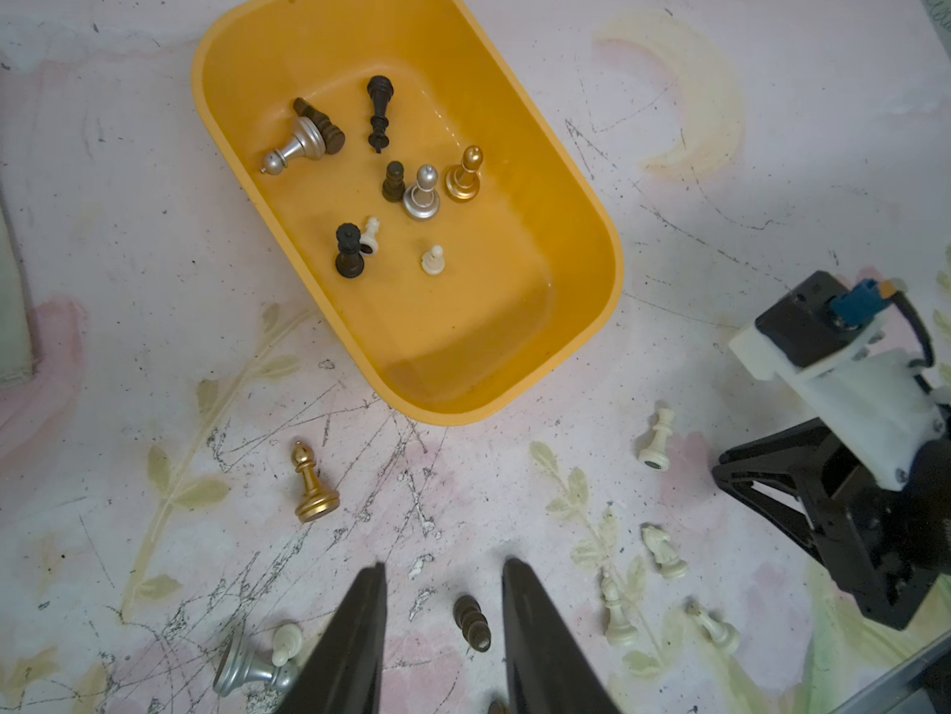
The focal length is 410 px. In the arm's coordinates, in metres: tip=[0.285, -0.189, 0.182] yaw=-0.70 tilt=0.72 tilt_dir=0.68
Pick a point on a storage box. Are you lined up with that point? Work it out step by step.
Storage box: pixel (501, 331)
Where the gripper would land if lowered vertically: (403, 509)
Offset right in the image ≈ 0.065 m
Offset up in the image ≈ 0.108 m
Image right, in the arm's axes = (cos(yaw), sin(yaw)) = (cos(-0.70), sin(-0.70)) = (0.765, -0.644)
Image up, in the arm's axes = (-sin(yaw), cos(yaw)) = (0.644, 0.765)
Move = offset right × image right + offset up × image up = 0.065 × (0.765, -0.644) + 0.108 × (0.644, 0.765) = (0.119, 0.041) m
New position = tip + move = (0.285, -0.189) + (0.119, 0.041) = (0.404, -0.148) m
Length of the move = √(0.119² + 0.041²) = 0.126 m
Lined up (within 0.02 m)? 0.126 ≥ 0.02, so no
